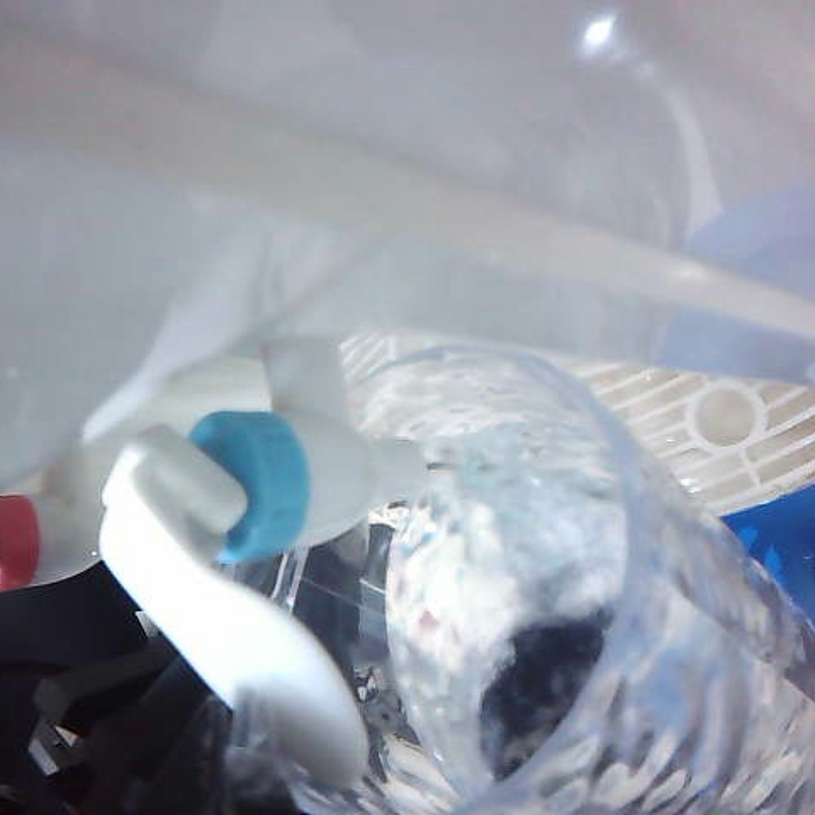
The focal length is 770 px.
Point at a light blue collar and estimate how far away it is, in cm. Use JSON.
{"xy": [253, 483], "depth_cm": 12.0}
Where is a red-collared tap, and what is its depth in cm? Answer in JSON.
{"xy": [4, 540], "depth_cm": 20.0}
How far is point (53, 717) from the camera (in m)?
0.175
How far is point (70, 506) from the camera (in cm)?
21.4
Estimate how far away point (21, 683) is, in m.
1.019
